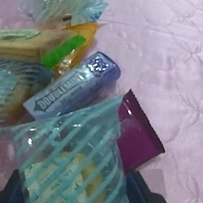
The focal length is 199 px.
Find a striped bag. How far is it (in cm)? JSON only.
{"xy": [72, 168], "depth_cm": 9.8}
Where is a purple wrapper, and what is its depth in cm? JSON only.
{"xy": [137, 139], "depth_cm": 13.1}
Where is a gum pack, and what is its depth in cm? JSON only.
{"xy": [72, 91], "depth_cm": 14.2}
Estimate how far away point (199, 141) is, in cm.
13.6
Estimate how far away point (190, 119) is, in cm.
14.4
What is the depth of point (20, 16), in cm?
22.4
